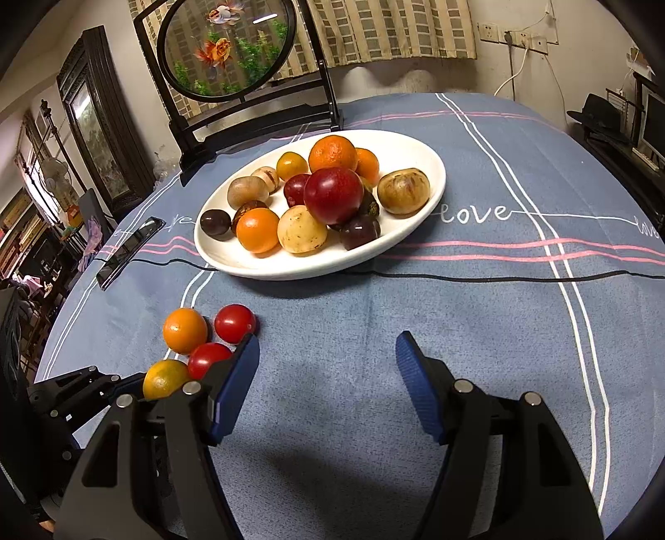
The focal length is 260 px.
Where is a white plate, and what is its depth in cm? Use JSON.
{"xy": [395, 150], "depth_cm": 26.4}
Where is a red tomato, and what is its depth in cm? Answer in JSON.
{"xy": [234, 319], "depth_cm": 16.0}
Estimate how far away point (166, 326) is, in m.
0.162
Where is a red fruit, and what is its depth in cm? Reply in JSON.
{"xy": [333, 192], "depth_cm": 15.8}
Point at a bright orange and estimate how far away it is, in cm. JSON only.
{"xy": [333, 150], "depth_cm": 19.8}
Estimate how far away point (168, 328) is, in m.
0.160
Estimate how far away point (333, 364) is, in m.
0.143
